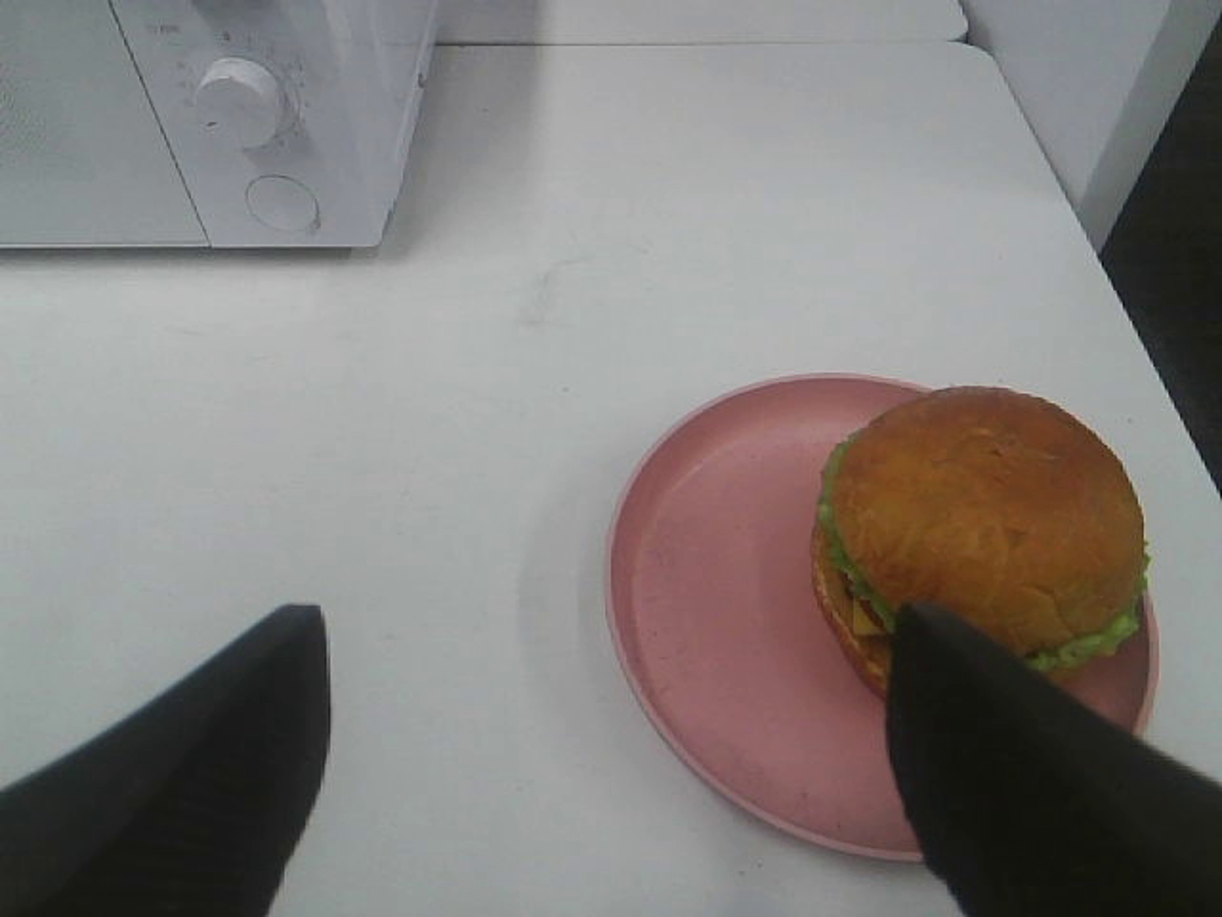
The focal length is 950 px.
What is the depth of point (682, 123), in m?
0.616
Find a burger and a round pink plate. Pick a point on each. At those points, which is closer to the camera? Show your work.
Burger: at (984, 522), depth ≈ 29.7 cm
Round pink plate: at (715, 591), depth ≈ 38.5 cm
Compare the depths: 29.7 < 38.5
Closer: burger
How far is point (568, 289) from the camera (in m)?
0.516
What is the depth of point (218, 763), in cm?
8.5
